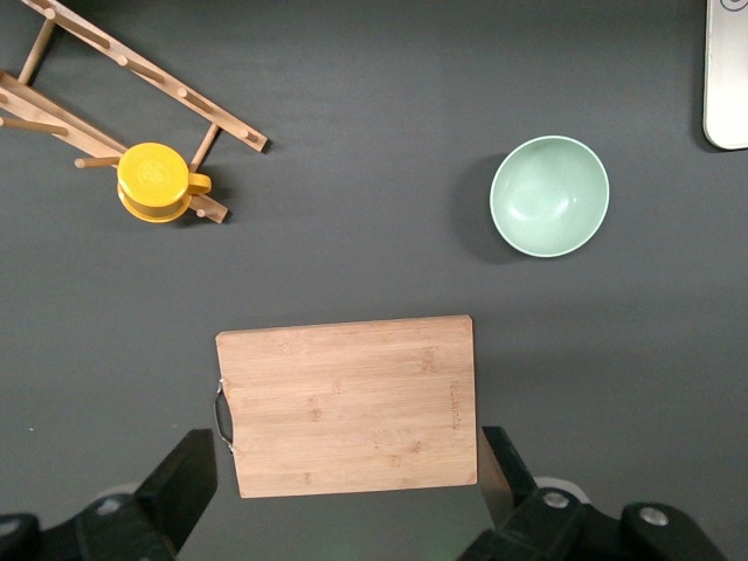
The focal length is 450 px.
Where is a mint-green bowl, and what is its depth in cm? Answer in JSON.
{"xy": [549, 198], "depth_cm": 54.9}
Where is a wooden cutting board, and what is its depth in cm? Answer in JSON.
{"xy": [344, 408], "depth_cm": 60.1}
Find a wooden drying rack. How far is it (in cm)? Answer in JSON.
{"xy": [40, 113], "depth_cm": 48.2}
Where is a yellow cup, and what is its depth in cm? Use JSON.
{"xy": [157, 186], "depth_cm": 45.8}
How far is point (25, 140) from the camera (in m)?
0.553
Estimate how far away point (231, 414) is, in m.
0.606
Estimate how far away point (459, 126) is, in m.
0.548
